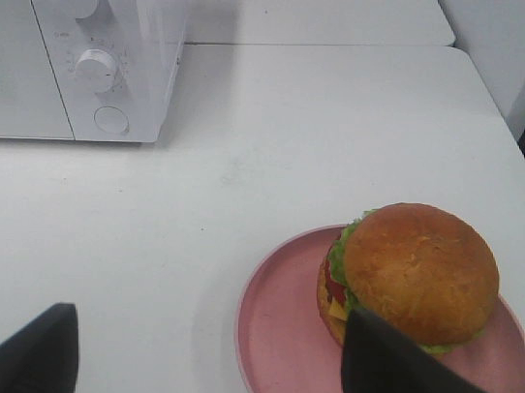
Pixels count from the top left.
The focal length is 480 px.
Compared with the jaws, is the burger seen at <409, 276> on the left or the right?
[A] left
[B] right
[B]

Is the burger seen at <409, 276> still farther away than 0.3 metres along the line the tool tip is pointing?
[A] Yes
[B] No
[B]

